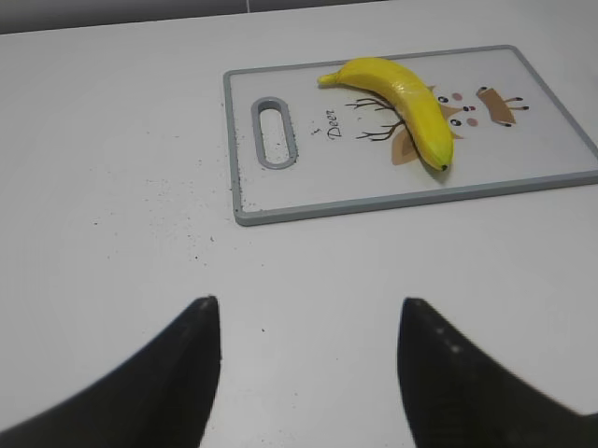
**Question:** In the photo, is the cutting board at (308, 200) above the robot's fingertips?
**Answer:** Yes

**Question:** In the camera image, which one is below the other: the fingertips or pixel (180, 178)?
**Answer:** The fingertips

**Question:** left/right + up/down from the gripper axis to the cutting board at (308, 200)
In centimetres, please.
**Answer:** Right by 0.3cm, down by 6.6cm

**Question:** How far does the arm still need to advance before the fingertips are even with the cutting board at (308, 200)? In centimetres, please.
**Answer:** Approximately 29.8cm

